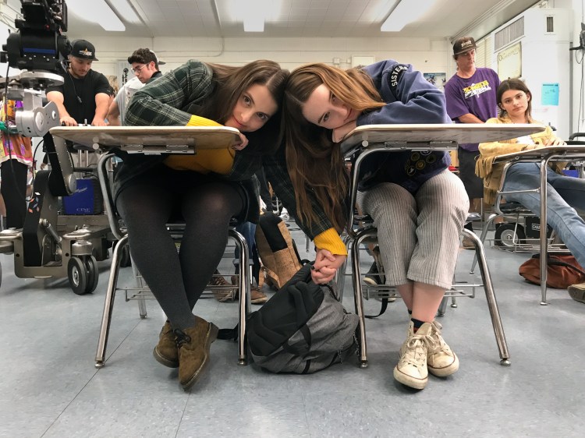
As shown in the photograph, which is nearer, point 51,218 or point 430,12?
point 51,218

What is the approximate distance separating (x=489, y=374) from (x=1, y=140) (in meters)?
2.75

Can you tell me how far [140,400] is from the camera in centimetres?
98

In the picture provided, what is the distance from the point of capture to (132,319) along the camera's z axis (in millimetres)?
1599

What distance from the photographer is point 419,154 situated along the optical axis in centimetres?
121

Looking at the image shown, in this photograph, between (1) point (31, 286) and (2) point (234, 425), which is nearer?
(2) point (234, 425)

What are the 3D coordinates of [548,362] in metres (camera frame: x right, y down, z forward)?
(0.72, 0.40, 1.18)

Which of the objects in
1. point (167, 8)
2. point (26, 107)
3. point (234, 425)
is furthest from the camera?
point (167, 8)

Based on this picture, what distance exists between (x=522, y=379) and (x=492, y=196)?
130 centimetres

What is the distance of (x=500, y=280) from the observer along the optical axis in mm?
2236

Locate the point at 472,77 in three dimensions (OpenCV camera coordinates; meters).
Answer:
(1.37, -1.08, 3.20)

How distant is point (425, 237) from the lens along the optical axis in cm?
110

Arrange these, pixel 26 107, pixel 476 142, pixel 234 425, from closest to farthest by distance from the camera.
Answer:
pixel 234 425 → pixel 476 142 → pixel 26 107

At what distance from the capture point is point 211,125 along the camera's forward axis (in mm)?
887

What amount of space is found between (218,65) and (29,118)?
1.30 meters

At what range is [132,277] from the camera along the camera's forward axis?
234 centimetres

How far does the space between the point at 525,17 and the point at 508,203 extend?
452cm

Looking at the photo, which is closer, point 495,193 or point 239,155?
point 239,155

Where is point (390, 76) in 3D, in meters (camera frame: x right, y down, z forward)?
(0.26, -0.38, 1.12)

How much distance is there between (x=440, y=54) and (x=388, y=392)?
8.08 metres

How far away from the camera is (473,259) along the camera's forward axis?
8.64ft

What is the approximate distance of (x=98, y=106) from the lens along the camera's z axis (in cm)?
291

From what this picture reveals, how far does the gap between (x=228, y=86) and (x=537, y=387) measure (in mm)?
1087
